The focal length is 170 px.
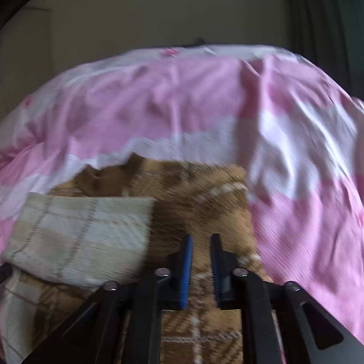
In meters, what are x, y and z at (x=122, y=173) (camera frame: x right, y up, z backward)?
(-0.089, 0.013, -0.248)

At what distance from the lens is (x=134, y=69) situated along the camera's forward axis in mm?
335

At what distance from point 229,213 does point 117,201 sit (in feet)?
0.430

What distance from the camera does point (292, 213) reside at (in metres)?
0.161

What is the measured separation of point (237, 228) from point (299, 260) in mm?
76

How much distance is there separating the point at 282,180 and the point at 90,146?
0.321m

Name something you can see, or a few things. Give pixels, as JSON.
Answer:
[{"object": "dark curtain", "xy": [352, 41]}]

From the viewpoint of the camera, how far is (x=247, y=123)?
22.2 centimetres

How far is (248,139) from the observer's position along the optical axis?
21.5 cm

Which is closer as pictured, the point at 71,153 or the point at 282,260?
the point at 282,260

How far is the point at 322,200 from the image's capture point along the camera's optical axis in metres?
0.154

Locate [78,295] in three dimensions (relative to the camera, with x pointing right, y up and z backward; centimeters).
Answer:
(-10.7, -10.9, -12.1)

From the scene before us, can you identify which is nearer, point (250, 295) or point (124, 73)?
point (250, 295)

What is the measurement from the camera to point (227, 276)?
7.1cm

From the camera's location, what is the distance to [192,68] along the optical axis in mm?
291

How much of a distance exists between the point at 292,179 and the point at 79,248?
0.844 ft

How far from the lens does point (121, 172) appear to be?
249mm

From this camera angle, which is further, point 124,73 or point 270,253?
point 124,73
